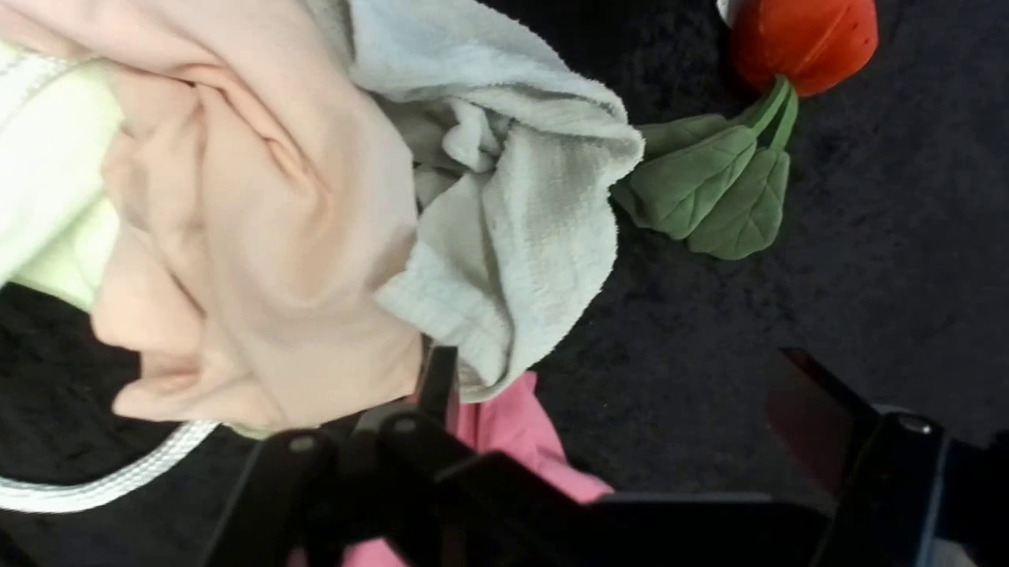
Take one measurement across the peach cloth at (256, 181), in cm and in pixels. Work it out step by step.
True size ≈ 12.0 cm
Edges: (123, 222), (400, 137)
Size in the image = √((400 - 123)² + (222 - 137)²) = 290 px
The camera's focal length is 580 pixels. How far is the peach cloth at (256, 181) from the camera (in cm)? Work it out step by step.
Depth = focal length · true size / size in the image = 580 · 12.0 / 290 = 24.0 cm
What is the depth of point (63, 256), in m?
0.283
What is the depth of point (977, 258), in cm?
47.8
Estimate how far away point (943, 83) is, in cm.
43.6
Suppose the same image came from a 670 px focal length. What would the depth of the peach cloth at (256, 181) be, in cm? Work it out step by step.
Depth = focal length · true size / size in the image = 670 · 12.0 / 290 = 27.7 cm
